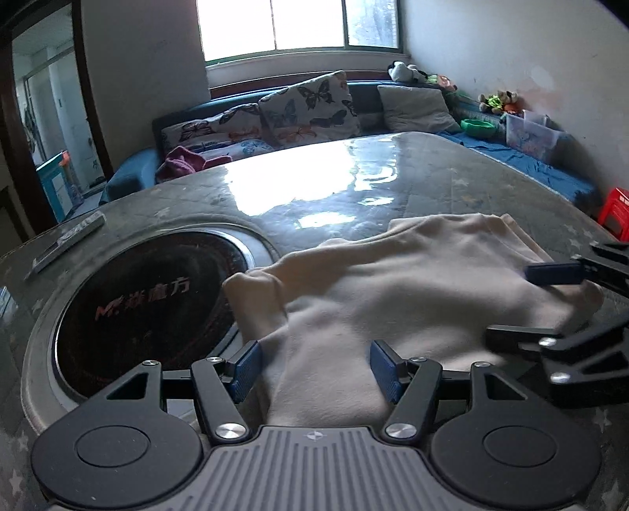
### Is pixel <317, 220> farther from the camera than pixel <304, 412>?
yes

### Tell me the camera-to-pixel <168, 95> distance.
1.434 meters.

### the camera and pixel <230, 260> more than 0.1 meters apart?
yes

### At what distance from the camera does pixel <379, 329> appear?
It's about 0.174 meters away.

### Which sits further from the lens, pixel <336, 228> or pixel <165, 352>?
pixel <336, 228>

